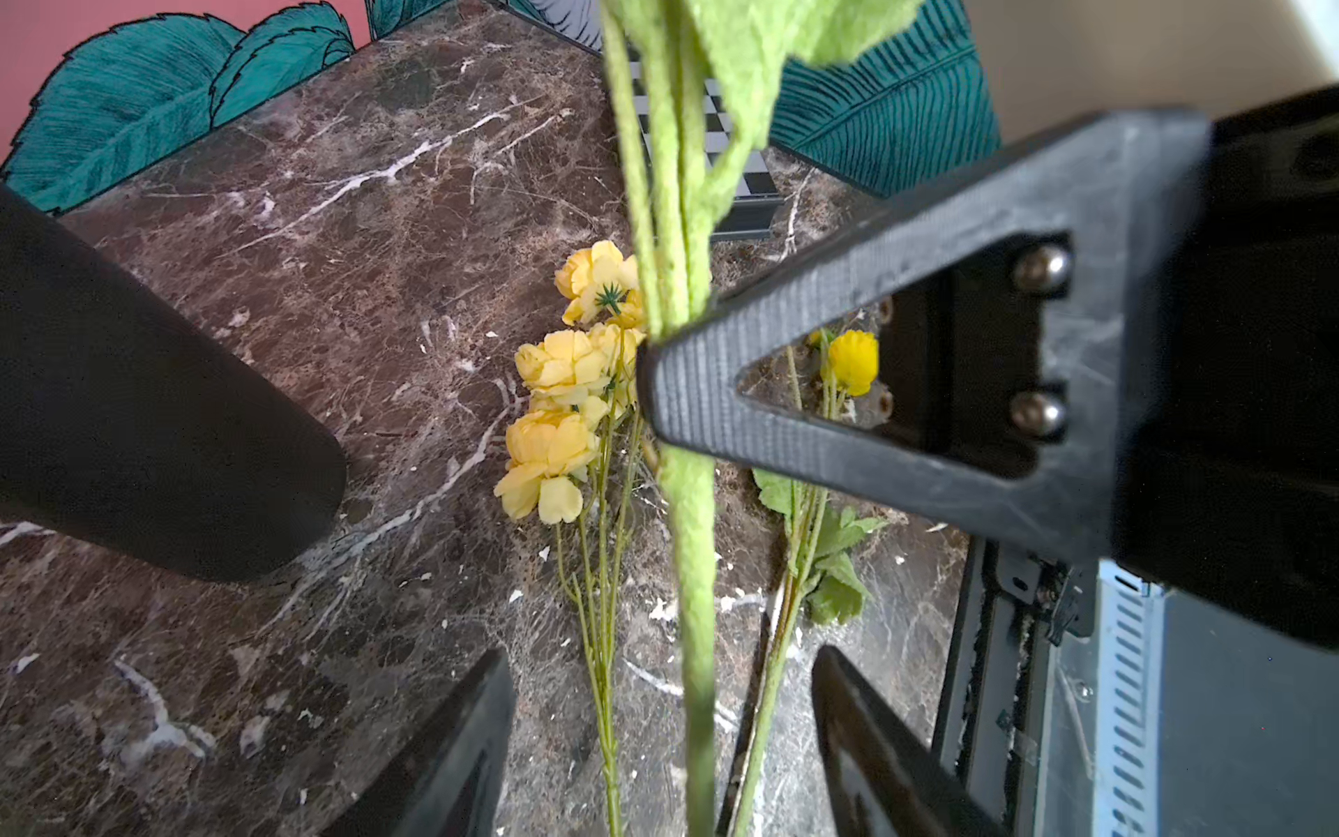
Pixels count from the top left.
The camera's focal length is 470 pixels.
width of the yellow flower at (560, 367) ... 1.9 inches
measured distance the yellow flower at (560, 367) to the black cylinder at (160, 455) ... 6.9 inches
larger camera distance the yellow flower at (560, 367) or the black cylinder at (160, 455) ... The yellow flower
